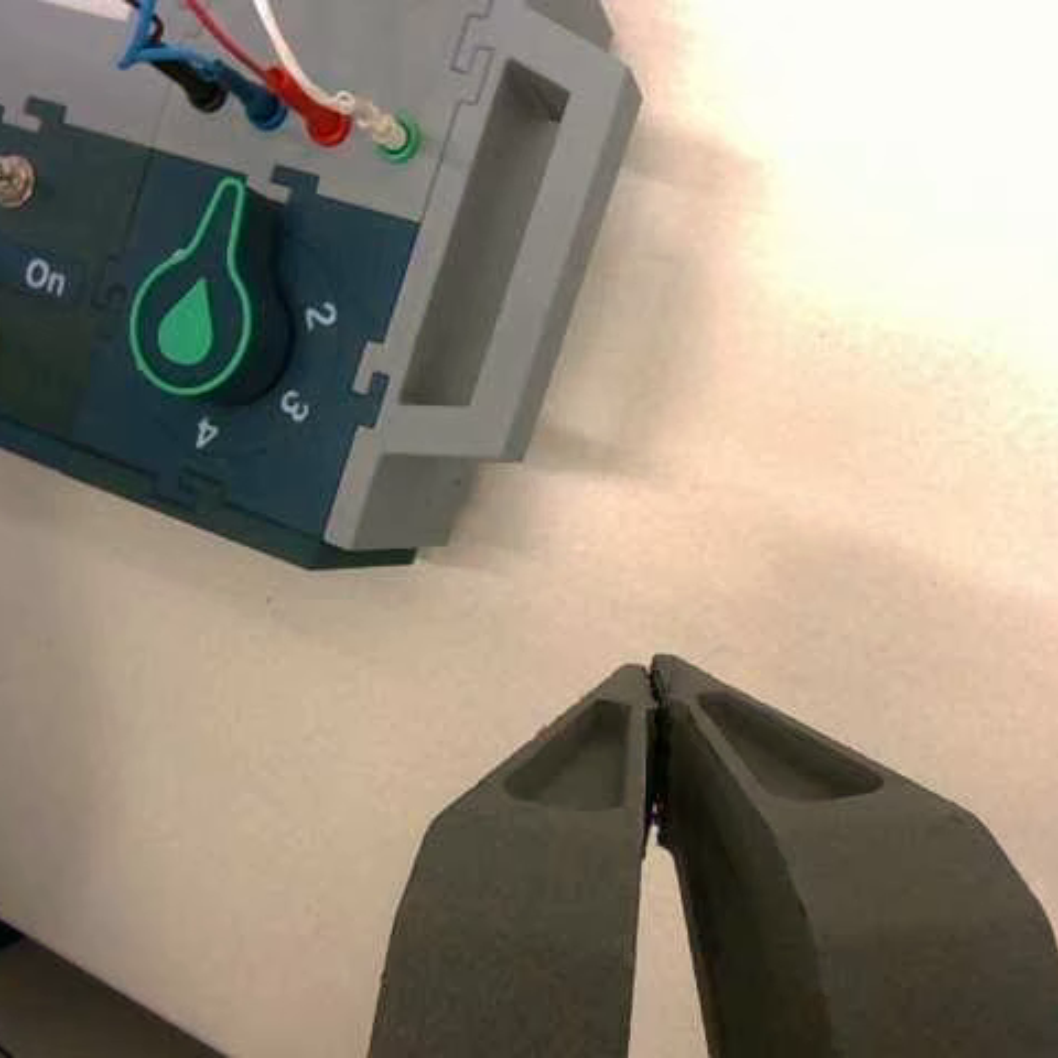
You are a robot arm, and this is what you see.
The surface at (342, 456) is 3 in above the tabletop.
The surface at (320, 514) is 3 in above the tabletop.
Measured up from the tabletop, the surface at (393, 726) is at 0 in.
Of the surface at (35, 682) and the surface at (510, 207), the surface at (510, 207) is higher.
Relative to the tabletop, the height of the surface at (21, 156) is 3 in.
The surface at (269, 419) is 3 in above the tabletop.
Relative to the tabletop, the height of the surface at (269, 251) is 4 in.
